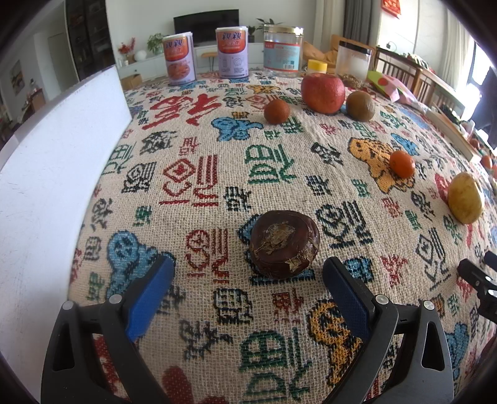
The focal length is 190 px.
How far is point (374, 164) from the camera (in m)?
0.170
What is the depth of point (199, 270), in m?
0.112
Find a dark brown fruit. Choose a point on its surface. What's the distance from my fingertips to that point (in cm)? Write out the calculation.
Where the fingertips would meet: at (245, 255), depth ≈ 13.1 cm
Dark brown fruit: at (285, 237), depth ≈ 10.0 cm
Ahead = object depth - fingertip depth = 10.0 - 13.1 = -3.1 cm
Right of the fingertips ≈ 2.2 cm
Down from the fingertips ≈ -1.8 cm
Straight-line distance = sqrt(ahead^2 + right^2 + down^2) = sqrt((-3.1)^2 + 2.2^2 + (-1.8)^2) = 4.2 cm
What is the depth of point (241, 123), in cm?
21.4
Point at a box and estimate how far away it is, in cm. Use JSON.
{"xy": [132, 82], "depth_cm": 175.3}
